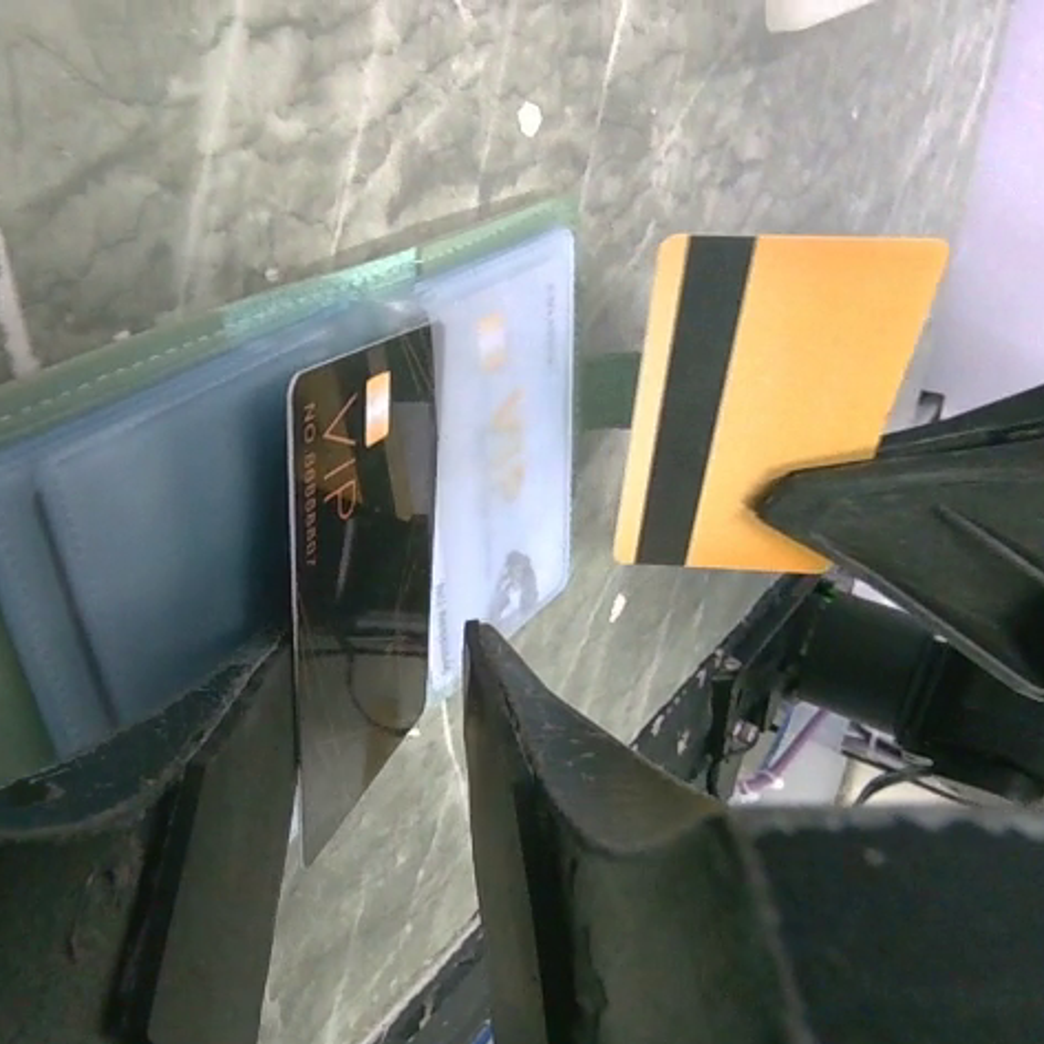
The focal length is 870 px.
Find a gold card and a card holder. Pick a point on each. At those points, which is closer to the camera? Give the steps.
Gold card: at (784, 398), depth ≈ 18.3 cm
Card holder: at (155, 530), depth ≈ 12.4 cm
Depths: 12.4 < 18.3
Closer: card holder
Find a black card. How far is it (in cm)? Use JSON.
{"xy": [358, 577], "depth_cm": 14.7}
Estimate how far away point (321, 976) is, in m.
0.212
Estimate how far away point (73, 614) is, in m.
0.118
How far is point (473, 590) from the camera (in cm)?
19.5
